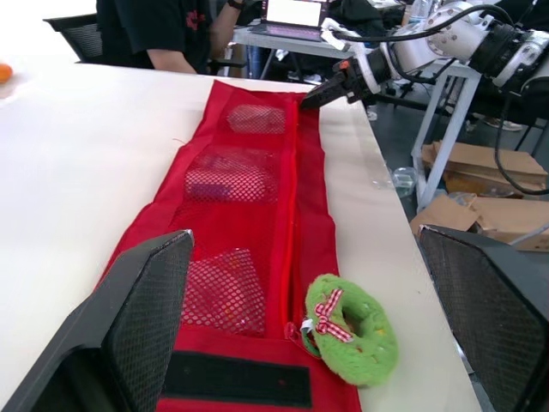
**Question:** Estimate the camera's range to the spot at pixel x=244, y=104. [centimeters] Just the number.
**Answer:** 48.1

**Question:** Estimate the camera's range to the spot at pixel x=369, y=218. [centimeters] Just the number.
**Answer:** 35.1

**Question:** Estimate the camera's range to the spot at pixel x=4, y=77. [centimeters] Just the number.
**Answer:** 57.4

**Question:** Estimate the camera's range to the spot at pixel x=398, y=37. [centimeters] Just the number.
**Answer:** 39.9

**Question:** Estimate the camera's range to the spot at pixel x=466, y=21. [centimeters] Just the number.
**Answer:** 36.9

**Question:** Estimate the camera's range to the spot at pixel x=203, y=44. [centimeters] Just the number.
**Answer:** 107.0

